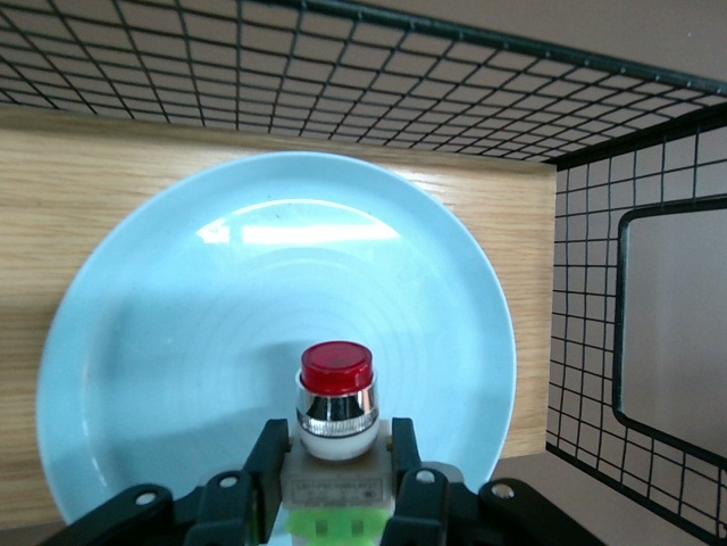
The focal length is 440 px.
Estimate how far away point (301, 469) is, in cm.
14.0
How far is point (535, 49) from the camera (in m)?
0.135
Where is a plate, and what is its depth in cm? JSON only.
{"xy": [270, 255], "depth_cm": 18.9}
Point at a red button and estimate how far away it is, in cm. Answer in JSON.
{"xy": [336, 366], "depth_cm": 13.8}
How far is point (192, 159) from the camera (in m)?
0.178
